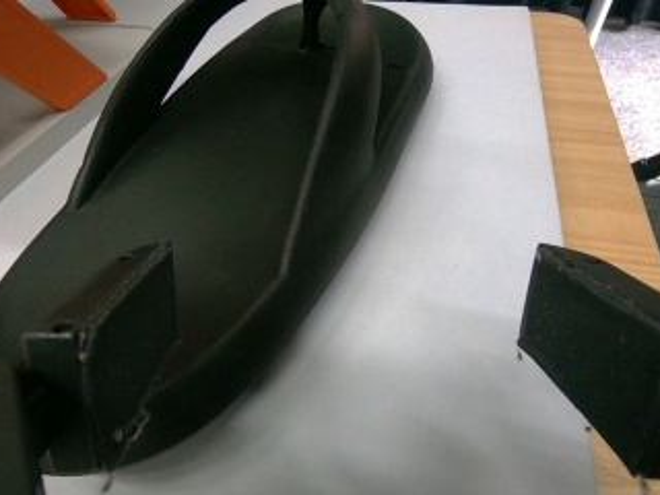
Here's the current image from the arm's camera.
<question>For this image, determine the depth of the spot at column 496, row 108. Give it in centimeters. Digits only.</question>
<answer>24.0</answer>
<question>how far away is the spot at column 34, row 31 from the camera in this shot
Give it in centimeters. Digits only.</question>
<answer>19.2</answer>
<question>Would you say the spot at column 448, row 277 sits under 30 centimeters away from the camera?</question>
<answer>Yes.</answer>
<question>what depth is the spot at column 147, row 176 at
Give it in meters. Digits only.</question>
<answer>0.163</answer>
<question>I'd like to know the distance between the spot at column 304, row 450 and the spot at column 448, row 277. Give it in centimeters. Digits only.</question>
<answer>7.7</answer>
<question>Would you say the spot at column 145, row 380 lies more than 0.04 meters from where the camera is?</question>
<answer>Yes.</answer>
